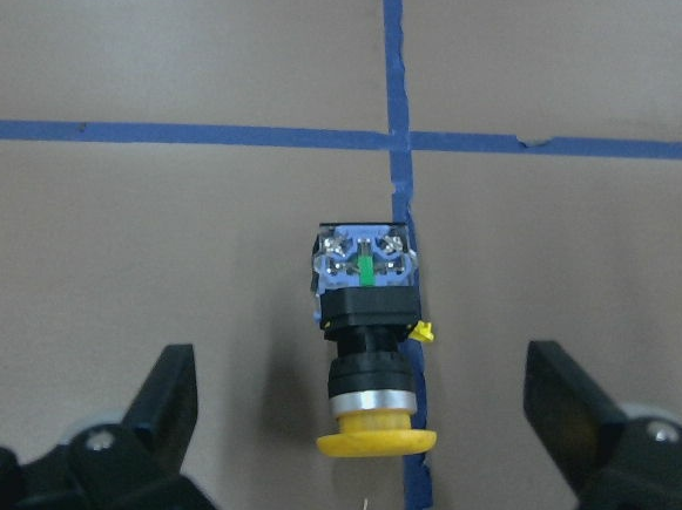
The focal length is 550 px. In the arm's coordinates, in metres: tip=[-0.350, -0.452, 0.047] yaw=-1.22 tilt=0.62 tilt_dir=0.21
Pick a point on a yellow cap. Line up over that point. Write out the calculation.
Yellow cap: pixel (373, 432)
Spot straight below the gripper: (349, 372)
Error right in the picture ≈ 0.007 m
Error up in the picture ≈ -0.019 m
Picture right, in the arm's axes = (cos(yaw), sin(yaw)) = (cos(-1.22), sin(-1.22)) = (0.344, -0.939)
Picture up, in the arm's axes = (-sin(yaw), cos(yaw)) = (0.939, 0.344)
Move = error right * picture right + error up * picture up = 0.007 * (0.344, -0.939) + (-0.019) * (0.939, 0.344) = (-0.015, -0.013) m
Goal = tip + move = (-0.350, -0.452) + (-0.015, -0.013) = (-0.365, -0.465) m
Distance to move = sqrt((-0.015)^2 + (-0.013)^2) = 0.01985 m
Already lined up (within 0.02 m)? 0.01985 < 0.02, so yes
